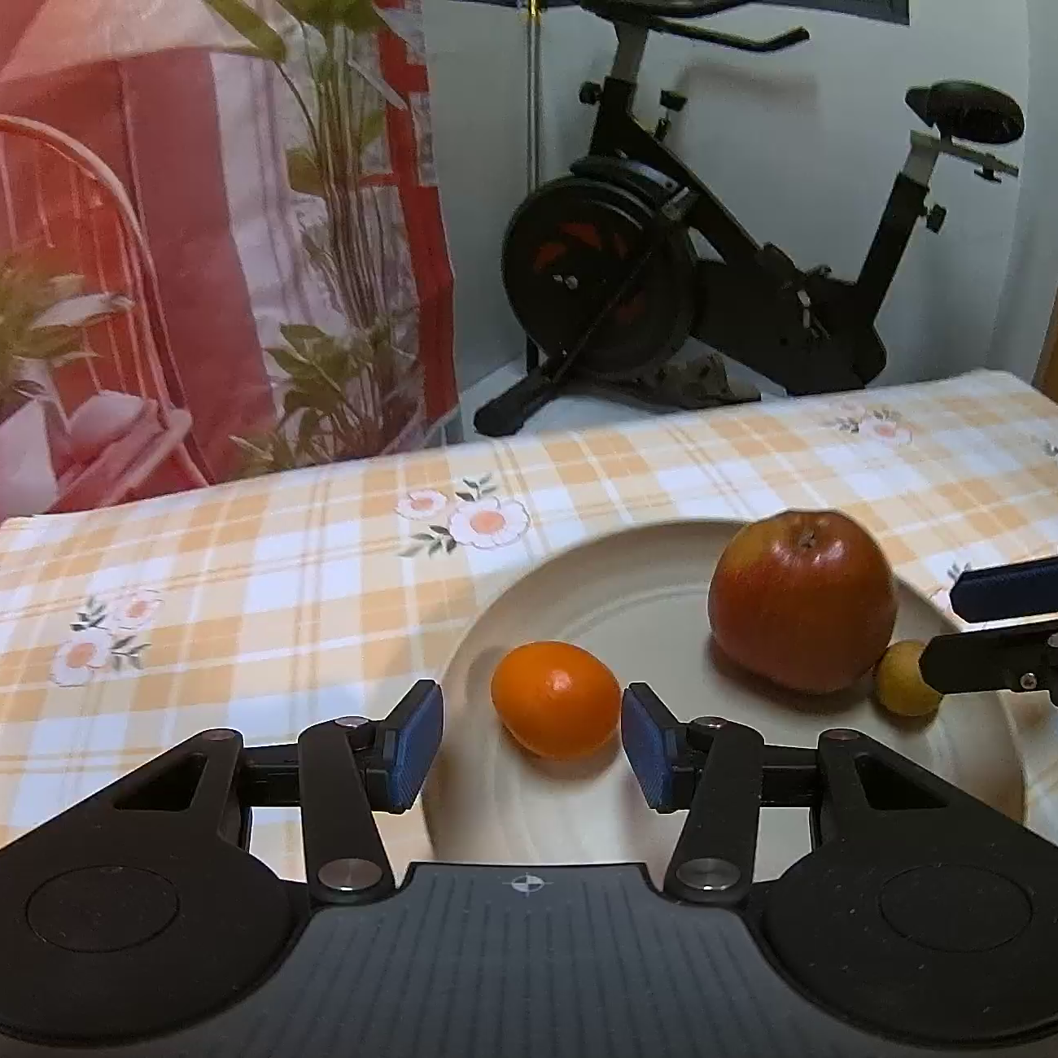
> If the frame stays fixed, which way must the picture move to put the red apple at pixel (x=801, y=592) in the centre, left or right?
left
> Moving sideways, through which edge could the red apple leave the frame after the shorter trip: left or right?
right
